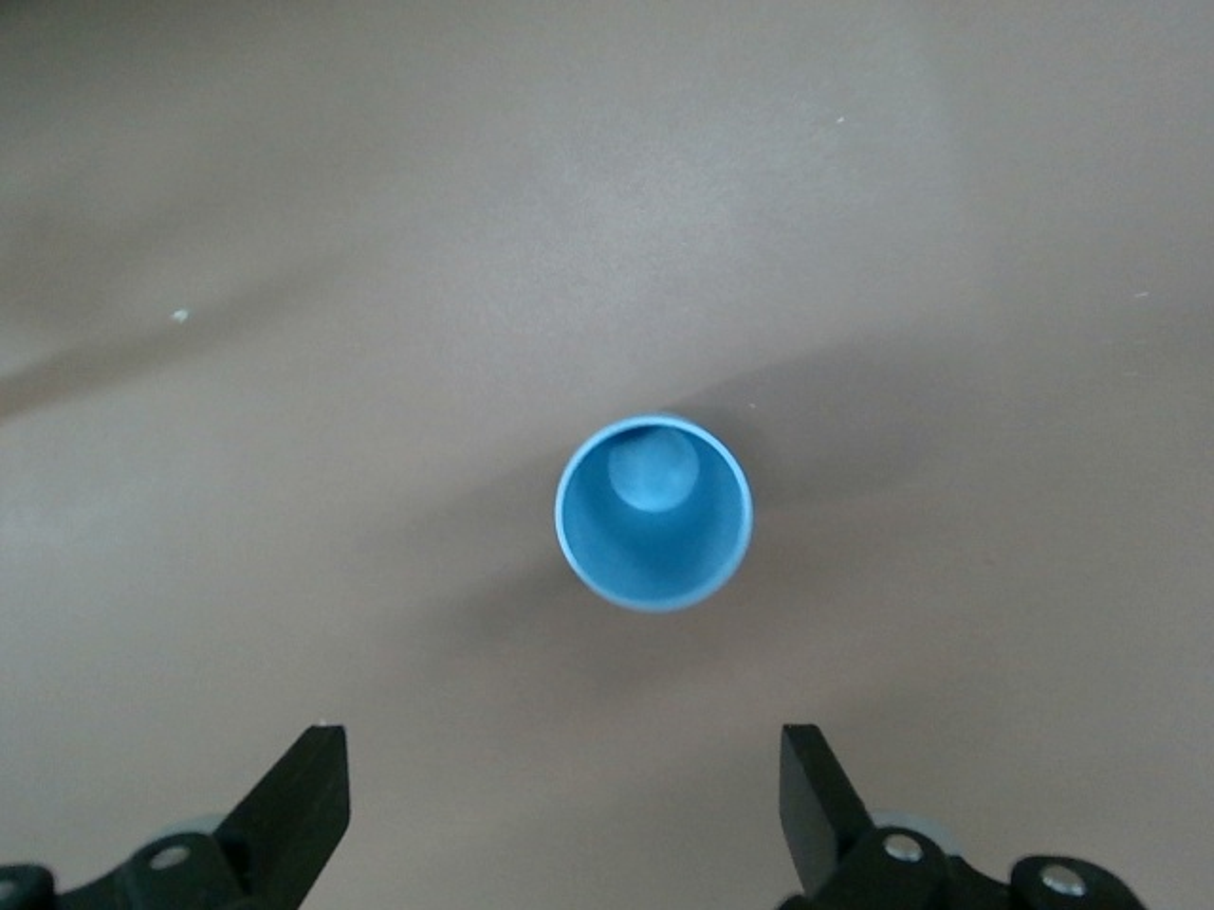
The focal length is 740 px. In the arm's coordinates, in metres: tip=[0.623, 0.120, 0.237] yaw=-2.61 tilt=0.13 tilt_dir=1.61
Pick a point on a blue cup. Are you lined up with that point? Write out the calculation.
Blue cup: at (655, 510)
Spot straight below the gripper: (621, 487)
Error right in the image ≈ 0.018 m
Error up in the image ≈ -0.013 m
Image right, in the arm's axes = (cos(yaw), sin(yaw)) = (cos(-2.61), sin(-2.61)) = (-0.862, -0.507)
Image up, in the arm's axes = (-sin(yaw), cos(yaw)) = (0.507, -0.862)
Move = error right × image right + error up × image up = 0.018 × (-0.862, -0.507) + (-0.013) × (0.507, -0.862) = (-0.022, 0.002) m
Goal = tip + move = (0.623, 0.120) + (-0.022, 0.002) = (0.601, 0.122) m
Distance to move = √((-0.022)² + 0.002²) = 0.022 m
Lined up (within 0.02 m)? 0.022 ≥ 0.02, so no
